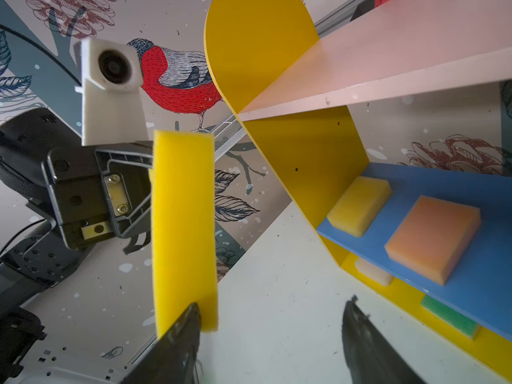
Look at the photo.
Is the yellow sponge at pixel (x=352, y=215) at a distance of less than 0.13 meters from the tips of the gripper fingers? Nope.
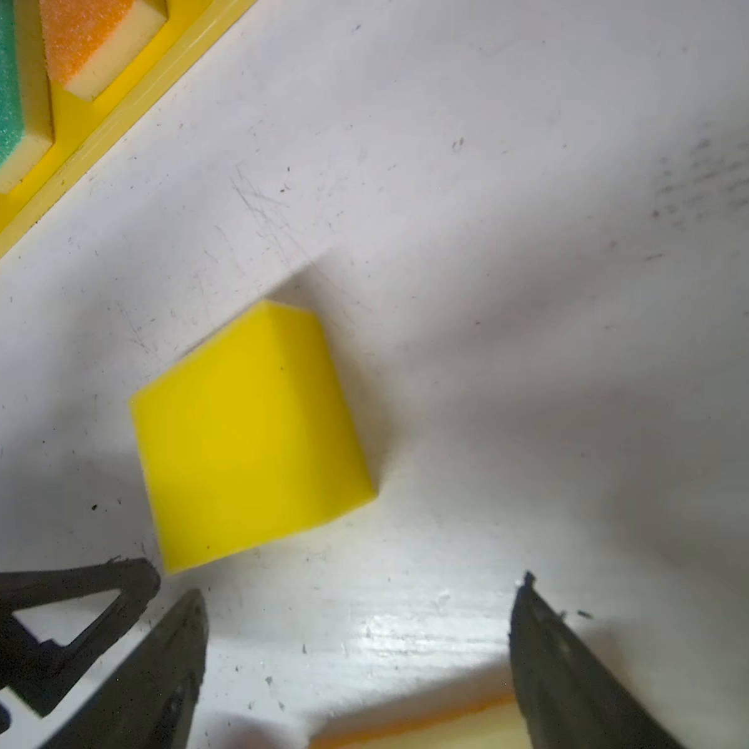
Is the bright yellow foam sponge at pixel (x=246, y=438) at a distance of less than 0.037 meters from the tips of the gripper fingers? Nope.
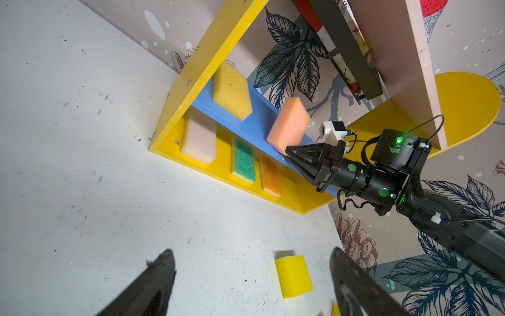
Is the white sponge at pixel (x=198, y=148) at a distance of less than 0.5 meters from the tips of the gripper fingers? Yep.
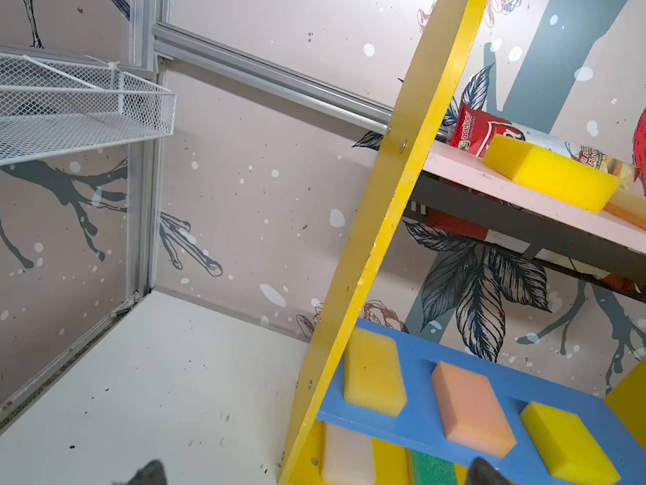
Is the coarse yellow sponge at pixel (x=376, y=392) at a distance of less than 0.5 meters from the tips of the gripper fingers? Yep.
